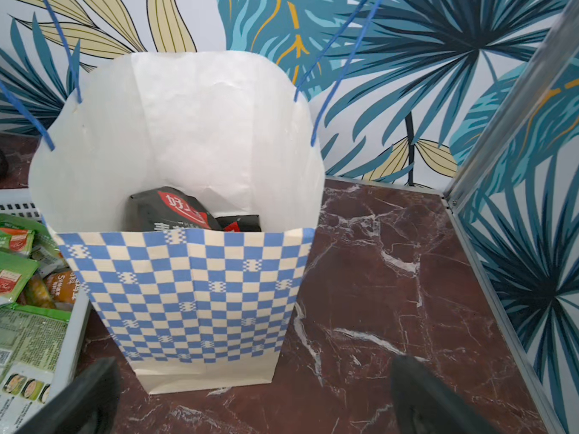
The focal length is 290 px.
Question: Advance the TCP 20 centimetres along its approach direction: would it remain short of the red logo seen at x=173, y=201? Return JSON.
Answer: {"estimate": true}

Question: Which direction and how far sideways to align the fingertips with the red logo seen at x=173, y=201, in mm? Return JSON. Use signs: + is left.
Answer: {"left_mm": 122}

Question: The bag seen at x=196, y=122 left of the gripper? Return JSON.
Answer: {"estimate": true}

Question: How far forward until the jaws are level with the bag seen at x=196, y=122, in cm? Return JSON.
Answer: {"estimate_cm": 35.2}

